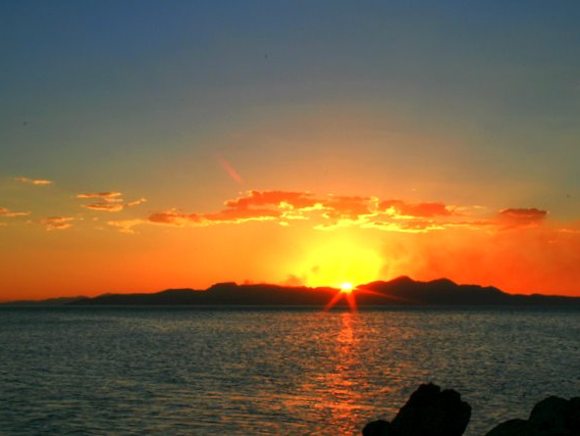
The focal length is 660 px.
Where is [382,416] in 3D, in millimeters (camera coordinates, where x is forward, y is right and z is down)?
(35846, 5072, 10818)

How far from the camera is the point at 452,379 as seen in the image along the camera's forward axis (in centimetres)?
5223

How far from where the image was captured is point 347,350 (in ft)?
261

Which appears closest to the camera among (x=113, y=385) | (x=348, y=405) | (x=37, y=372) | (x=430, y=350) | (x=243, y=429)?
(x=243, y=429)

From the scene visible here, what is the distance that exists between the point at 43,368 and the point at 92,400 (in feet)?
72.4

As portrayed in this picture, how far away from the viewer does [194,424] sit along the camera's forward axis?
33.2 meters

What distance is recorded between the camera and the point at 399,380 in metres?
51.3

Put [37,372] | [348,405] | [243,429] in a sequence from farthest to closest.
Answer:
[37,372] → [348,405] → [243,429]

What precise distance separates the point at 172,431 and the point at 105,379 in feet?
70.8

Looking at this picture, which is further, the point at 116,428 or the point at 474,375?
the point at 474,375

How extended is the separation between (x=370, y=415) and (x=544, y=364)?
118 ft

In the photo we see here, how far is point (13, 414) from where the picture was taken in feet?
118

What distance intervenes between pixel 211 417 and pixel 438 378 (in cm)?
2418

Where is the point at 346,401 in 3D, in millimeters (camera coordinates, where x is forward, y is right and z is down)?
(40282, 3445, 11280)

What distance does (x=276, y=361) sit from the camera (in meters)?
64.7

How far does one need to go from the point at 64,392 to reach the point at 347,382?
20.2 m

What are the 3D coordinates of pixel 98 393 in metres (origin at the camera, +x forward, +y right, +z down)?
(43.33, -12.67, 11.60)

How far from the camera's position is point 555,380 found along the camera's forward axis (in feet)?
172

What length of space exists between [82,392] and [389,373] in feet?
83.8

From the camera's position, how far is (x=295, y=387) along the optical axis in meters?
46.2

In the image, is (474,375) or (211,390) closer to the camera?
(211,390)

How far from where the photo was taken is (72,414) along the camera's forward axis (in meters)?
35.6

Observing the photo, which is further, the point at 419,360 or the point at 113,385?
the point at 419,360
